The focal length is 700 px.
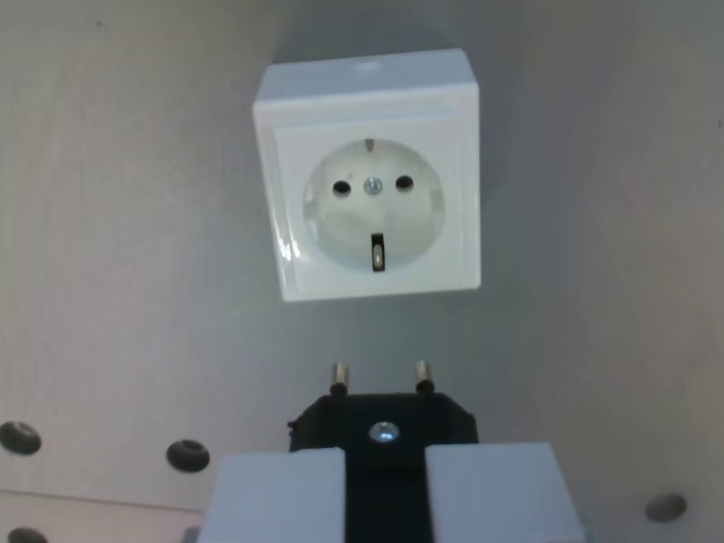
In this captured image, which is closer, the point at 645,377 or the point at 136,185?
the point at 136,185

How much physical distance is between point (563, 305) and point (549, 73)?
0.088m

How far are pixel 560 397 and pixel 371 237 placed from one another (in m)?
0.122

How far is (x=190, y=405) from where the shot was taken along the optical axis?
29.0cm

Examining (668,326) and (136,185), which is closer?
(136,185)

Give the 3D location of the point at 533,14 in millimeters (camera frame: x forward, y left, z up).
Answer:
(224, -54, 81)

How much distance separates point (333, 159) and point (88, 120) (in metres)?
0.096

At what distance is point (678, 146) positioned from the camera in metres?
0.243

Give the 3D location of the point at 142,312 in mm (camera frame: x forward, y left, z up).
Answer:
(272, 84, -16)

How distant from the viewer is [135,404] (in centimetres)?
29.0

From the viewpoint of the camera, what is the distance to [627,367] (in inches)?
11.11

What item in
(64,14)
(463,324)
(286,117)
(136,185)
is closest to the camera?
(286,117)

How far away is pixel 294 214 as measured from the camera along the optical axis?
0.657ft

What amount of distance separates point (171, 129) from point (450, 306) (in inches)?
4.73

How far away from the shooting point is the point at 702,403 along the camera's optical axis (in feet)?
0.952

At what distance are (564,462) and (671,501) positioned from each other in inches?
2.17

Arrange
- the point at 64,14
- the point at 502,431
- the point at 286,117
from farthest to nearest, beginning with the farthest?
1. the point at 502,431
2. the point at 64,14
3. the point at 286,117

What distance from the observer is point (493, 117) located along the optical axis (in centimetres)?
23.9

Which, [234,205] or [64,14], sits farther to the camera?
[234,205]

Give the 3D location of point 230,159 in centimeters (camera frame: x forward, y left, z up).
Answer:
(24.5, 4.6, 3.9)

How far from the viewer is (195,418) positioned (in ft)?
0.962

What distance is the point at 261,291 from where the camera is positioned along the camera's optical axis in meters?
0.267

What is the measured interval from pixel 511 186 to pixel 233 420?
0.147 m
